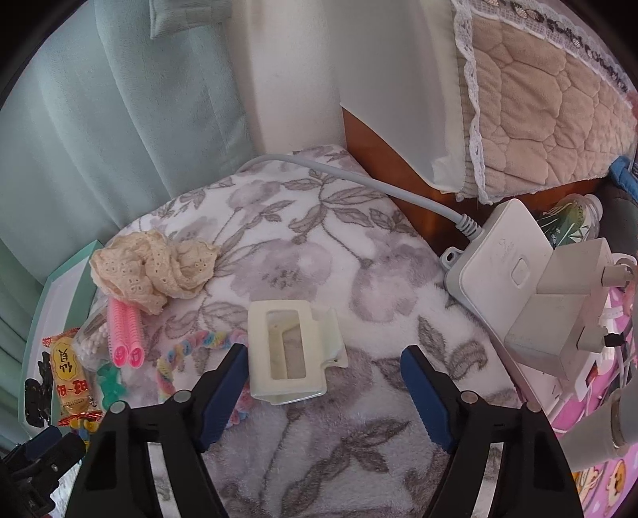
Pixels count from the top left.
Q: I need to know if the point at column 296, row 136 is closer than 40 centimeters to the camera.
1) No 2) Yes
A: 2) Yes
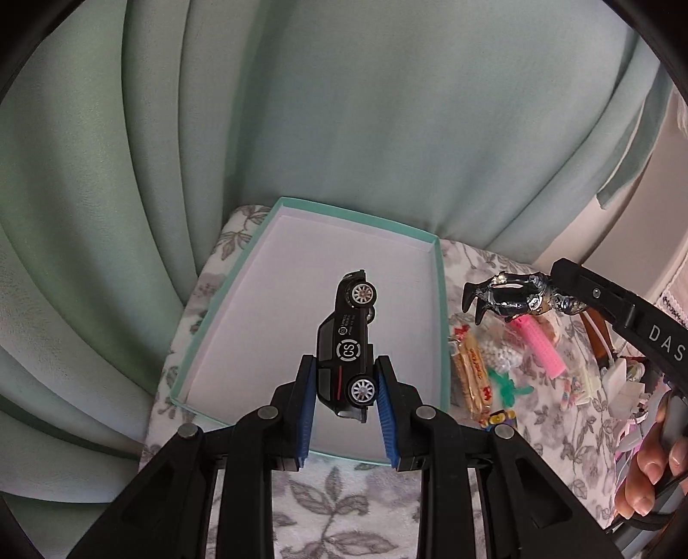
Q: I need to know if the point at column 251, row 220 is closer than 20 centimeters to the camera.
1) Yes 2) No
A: 2) No
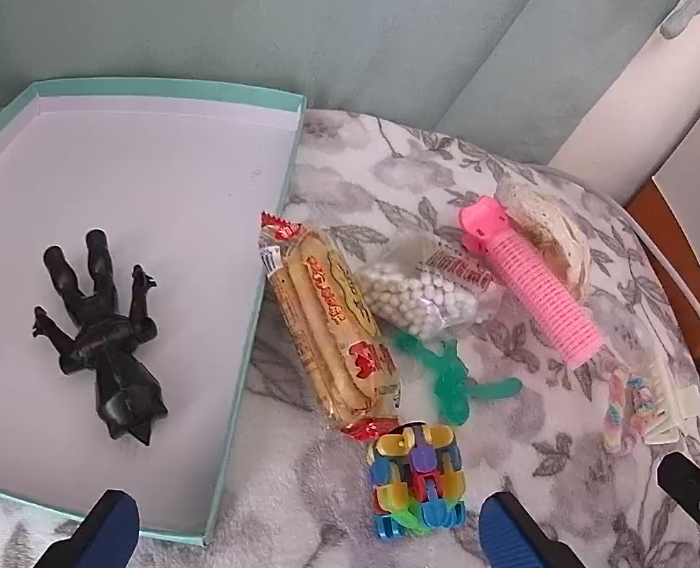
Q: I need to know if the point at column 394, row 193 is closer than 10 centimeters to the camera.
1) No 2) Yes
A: 1) No
